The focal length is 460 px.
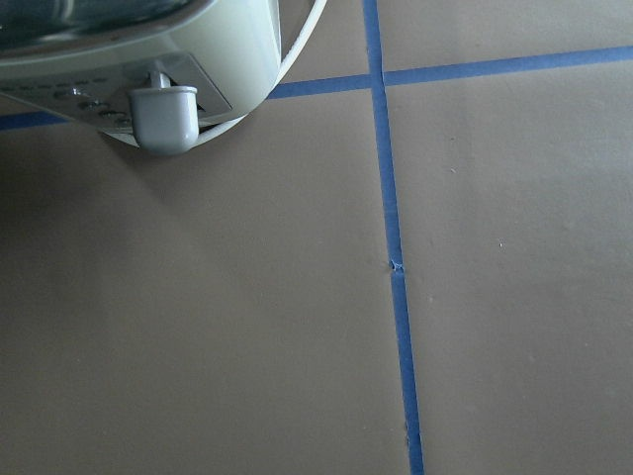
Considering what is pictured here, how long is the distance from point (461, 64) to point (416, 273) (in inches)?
6.04

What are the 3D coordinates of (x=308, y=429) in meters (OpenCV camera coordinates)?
(-0.006, 0.142, 0.343)

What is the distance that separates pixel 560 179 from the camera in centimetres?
33.4

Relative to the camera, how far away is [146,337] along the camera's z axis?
33.8 centimetres

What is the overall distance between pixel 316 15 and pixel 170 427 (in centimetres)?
31.6

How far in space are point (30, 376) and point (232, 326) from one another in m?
0.155

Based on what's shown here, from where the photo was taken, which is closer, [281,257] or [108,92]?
[108,92]

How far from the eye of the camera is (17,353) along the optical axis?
0.337 meters

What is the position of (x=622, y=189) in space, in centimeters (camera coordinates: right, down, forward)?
(22.4, -3.7, 33.6)

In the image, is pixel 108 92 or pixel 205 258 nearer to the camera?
pixel 108 92

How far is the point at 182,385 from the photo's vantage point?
340 mm

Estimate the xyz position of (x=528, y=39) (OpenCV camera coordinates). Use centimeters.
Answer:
(15.2, -14.4, 32.8)

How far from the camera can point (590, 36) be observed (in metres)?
0.328

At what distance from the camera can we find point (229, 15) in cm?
17.1

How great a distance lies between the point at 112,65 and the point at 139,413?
0.263m

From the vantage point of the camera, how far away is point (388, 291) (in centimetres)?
33.8

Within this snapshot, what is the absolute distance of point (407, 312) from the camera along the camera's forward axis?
33.9cm

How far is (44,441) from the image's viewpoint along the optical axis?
34.1 cm

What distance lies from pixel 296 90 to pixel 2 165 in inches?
8.58

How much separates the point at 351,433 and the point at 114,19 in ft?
1.005
